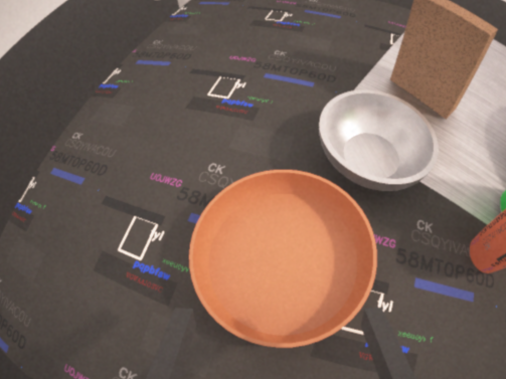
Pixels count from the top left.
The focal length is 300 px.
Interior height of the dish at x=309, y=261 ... 2.1 cm
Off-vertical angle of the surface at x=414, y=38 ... 0°
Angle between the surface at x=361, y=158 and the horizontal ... 0°
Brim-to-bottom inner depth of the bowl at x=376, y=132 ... 3.2 cm
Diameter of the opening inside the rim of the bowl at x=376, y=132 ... 9.2 cm
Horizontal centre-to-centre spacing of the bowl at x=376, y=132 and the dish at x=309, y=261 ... 12.4 cm
